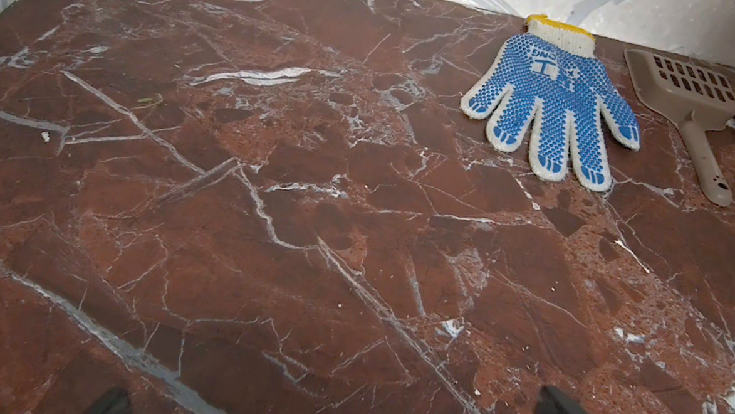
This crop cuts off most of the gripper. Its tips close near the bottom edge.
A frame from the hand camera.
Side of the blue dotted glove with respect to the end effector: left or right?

Right

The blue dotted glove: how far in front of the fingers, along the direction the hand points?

~32.8 cm

